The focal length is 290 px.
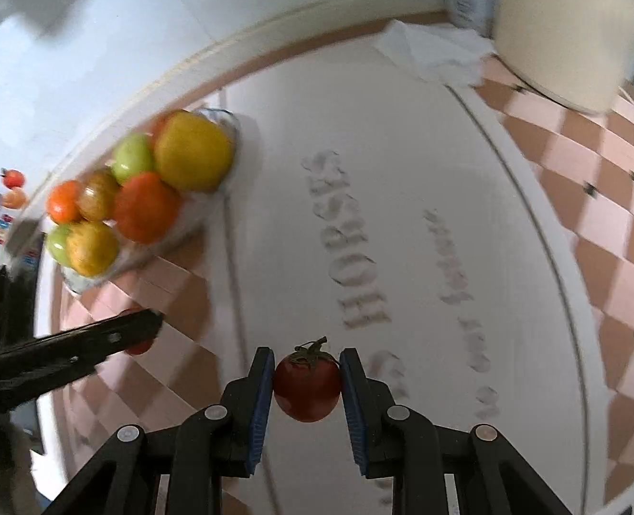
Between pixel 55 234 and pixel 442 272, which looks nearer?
pixel 442 272

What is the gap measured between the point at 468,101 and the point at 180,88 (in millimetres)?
352

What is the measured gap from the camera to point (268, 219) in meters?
0.23

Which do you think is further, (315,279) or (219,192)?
(219,192)

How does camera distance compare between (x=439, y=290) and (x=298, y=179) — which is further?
(x=298, y=179)

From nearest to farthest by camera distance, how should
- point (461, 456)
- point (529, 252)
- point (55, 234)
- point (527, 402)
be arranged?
point (461, 456), point (527, 402), point (529, 252), point (55, 234)

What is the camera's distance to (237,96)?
11.85 inches

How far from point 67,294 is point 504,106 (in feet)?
1.80

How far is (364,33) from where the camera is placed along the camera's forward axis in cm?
28.6

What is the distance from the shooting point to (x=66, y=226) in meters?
0.24

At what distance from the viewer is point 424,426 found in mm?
62

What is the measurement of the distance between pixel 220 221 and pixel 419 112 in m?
0.20

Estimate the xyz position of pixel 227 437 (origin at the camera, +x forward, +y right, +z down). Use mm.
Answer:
(61, -22, 45)

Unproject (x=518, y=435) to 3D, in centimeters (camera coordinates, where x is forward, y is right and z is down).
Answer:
(12.8, 12.9, 10.8)

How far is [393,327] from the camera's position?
0.578 ft

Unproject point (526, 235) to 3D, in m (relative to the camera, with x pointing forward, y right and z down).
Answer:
(0.168, 0.146, -0.018)

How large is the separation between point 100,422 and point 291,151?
1.120 ft

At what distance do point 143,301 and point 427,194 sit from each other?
261 mm

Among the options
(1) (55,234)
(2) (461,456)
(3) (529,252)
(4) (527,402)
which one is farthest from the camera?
(1) (55,234)

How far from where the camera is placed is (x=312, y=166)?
23.4 cm

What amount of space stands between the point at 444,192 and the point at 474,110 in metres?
0.10

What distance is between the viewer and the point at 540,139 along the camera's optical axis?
18.4cm

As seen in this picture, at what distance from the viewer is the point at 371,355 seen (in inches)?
6.86
